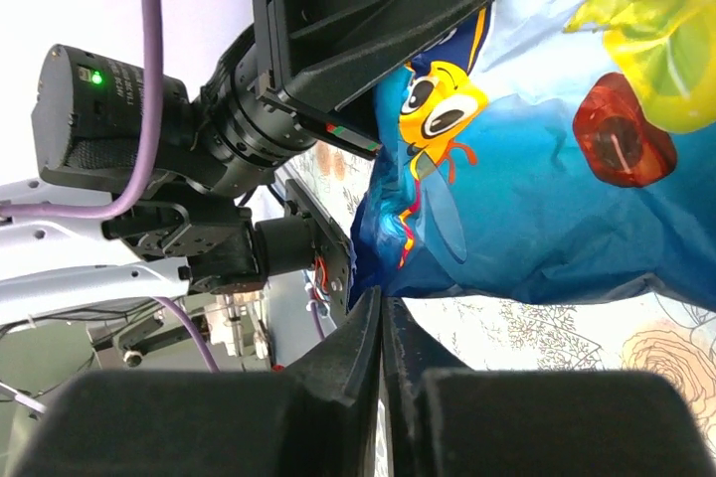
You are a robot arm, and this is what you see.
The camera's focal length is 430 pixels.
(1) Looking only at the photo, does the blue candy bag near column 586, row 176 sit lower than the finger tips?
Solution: No.
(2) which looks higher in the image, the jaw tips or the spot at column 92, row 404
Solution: The jaw tips.
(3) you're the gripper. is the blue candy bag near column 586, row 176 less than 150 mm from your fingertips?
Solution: Yes.
